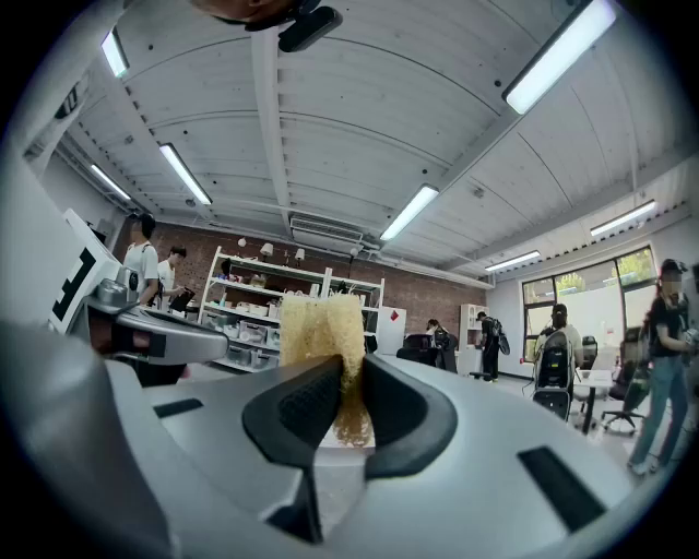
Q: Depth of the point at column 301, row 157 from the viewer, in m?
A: 1.600
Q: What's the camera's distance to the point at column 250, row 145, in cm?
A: 139.7
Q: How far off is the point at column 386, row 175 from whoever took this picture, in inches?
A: 67.8
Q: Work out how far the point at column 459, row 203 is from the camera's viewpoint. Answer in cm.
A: 189.7
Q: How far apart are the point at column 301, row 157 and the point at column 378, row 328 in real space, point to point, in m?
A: 2.670
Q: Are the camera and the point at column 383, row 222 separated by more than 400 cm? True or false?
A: False.
